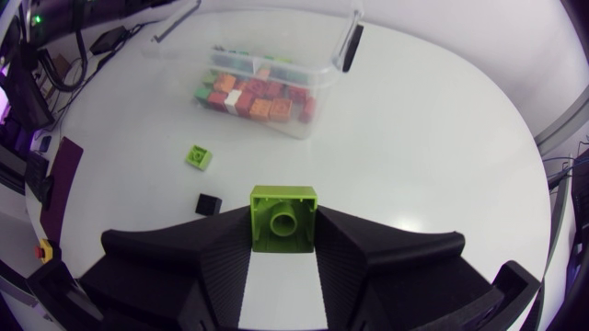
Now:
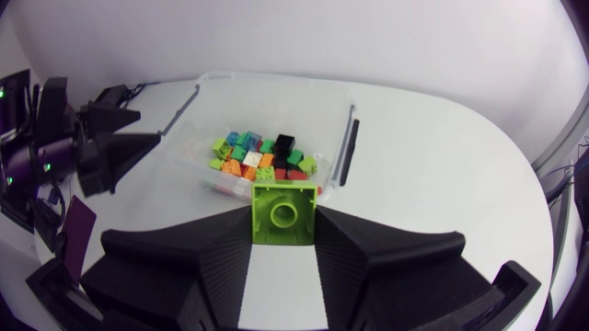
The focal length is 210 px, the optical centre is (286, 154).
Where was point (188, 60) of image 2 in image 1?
out of view
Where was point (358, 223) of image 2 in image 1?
on the gripper
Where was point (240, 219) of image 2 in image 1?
on the gripper
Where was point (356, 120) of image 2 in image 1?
[359, 26]
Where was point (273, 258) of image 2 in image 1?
[262, 179]
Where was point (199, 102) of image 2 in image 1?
[197, 20]
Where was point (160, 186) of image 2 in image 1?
[149, 110]
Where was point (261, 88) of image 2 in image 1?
[264, 2]
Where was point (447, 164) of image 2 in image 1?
[451, 109]
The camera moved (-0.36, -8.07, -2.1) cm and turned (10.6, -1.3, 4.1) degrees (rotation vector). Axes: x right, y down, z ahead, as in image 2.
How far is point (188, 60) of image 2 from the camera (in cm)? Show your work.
In image 1: out of view, so can't triangulate
Depth by eye: about 61.7 cm
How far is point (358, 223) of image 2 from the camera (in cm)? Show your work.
In image 1: it moves with the camera, so can't triangulate
Depth by eye: about 6.6 cm
